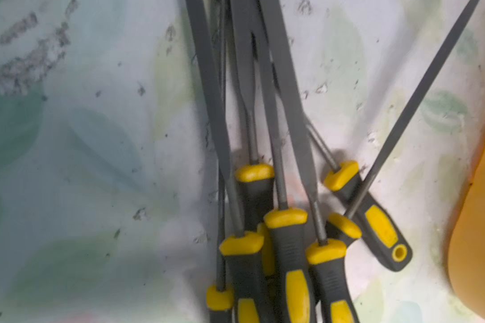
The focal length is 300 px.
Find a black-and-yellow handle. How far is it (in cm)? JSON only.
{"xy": [242, 250], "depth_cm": 11.6}
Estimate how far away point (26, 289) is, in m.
0.113
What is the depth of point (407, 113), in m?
0.133
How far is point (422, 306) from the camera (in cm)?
18.0
